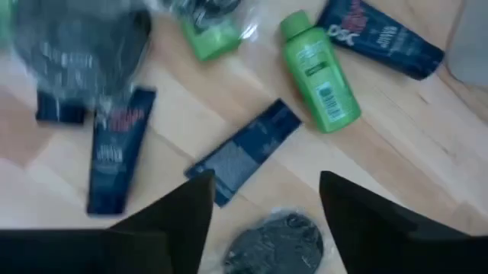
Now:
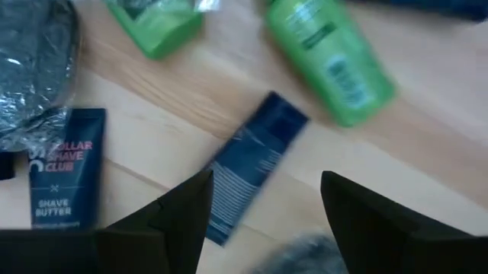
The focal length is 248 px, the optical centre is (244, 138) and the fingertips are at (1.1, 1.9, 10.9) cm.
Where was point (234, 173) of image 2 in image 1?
[244, 151]
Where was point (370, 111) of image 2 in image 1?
[343, 124]
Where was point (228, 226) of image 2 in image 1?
[230, 192]
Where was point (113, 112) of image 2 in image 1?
[162, 95]
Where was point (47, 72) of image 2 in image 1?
[127, 59]
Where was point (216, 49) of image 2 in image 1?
[243, 63]
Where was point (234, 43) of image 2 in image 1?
[257, 61]
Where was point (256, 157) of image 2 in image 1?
[262, 142]
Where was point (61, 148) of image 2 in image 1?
[121, 113]
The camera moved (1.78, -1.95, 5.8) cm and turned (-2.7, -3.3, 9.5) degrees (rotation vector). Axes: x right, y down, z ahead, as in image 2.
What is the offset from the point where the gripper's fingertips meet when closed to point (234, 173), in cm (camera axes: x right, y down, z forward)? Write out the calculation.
In image 1: (244, 151)
Lens distortion: small
Corrected for the turn = (244, 151) rotated by (2.7, 3.3, -9.5) degrees = (259, 138)
Shift in y = 138 - 173 = -35 px
Pixels from centre = 138 - 138 = 0 px
Depth = (focal length × move down - pixels from centre × move ahead) / shift = (248 × (-1.95) - 0 × 5.8) / (-35) = (-483.6 - 0) / (-35) = -483.6 / (-35) = 13.8 cm
Right of the camera = (x - centre x) × depth / focal length = (234 - 244) × 13.8 / 248 = -0.6 cm
Down from the camera = (y - centre y) × depth / focal length = (173 - 138) × 13.8 / 248 = 1.9 cm
Offset = (right, down, depth) - fingertips = (-0.6, 1.9, 13.8) - (1.1, 1.9, 10.9) = (-1.7, 0.0, 2.9) cm
Would closing now pinch that exact spot? no
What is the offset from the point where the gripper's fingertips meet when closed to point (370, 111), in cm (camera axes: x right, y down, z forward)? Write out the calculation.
In image 1: (343, 124)
Lens distortion: small
Corrected for the turn = (343, 124) rotated by (2.7, 3.3, -9.5) degrees = (356, 94)
Shift in y = 94 - 111 = -17 px
Pixels from centre = 94 - 138 = -44 px
Depth = (focal length × move down - pixels from centre × move ahead) / shift = (248 × (-1.95) - (-44) × 5.8) / (-17) = (-483.6 - (-255.2)) / (-17) = -228.4 / (-17) = 13.4 cm
Right of the camera = (x - centre x) × depth / focal length = (370 - 244) × 13.4 / 248 = 6.8 cm
Down from the camera = (y - centre y) × depth / focal length = (111 - 138) × 13.4 / 248 = -1.5 cm
Offset = (right, down, depth) - fingertips = (6.8, -1.5, 13.4) - (1.1, 1.9, 10.9) = (5.7, -3.4, 2.5) cm
Would closing now pinch that exact spot? no
